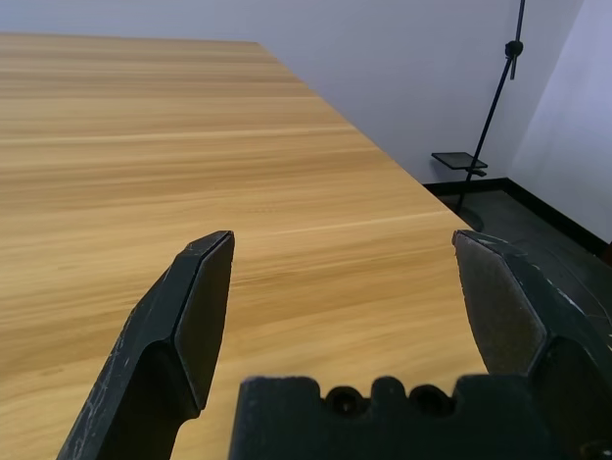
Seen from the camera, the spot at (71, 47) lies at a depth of 30.9 inches.
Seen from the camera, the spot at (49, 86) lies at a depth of 21.8 inches.
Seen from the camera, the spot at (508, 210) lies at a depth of 80.3 inches.
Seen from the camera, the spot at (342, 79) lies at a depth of 52.4 inches.
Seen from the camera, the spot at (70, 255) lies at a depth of 10.0 inches.
